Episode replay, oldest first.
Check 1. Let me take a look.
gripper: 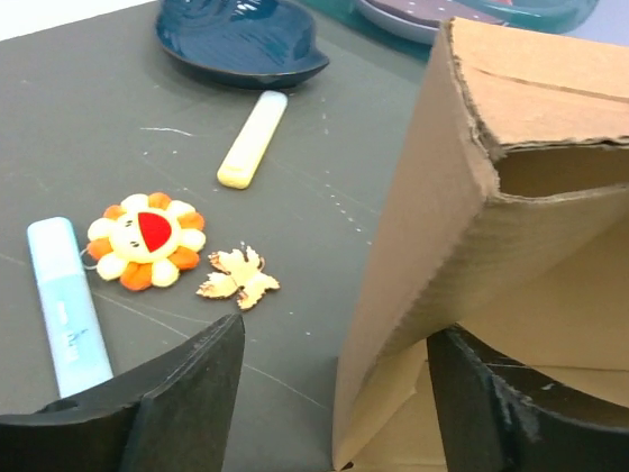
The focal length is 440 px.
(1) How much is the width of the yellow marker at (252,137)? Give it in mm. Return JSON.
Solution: {"estimate_mm": 24}
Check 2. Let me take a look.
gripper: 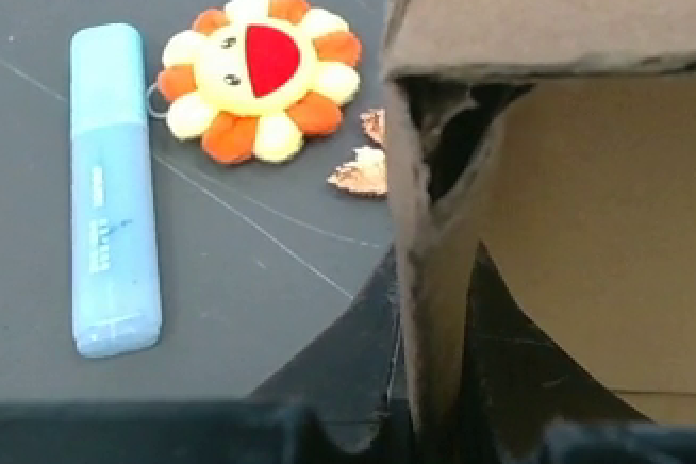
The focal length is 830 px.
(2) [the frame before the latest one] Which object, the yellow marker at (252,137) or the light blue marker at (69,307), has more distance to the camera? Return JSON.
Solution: {"estimate": "yellow marker"}
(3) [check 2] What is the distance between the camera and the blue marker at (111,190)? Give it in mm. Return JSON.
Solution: {"estimate_mm": 247}
